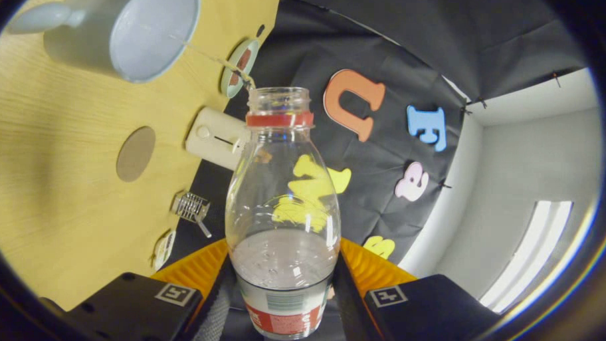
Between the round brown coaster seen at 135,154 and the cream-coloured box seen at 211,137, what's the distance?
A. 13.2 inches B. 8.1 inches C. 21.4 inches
B.
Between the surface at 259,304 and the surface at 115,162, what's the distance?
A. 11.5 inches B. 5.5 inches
A.
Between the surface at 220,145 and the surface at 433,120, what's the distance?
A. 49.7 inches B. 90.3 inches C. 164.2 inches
A.
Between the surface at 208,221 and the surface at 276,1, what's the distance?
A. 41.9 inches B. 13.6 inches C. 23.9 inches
A.
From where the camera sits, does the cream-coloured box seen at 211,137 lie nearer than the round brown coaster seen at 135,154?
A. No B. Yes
A.
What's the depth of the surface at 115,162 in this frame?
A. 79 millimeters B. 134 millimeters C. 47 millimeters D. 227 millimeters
D.
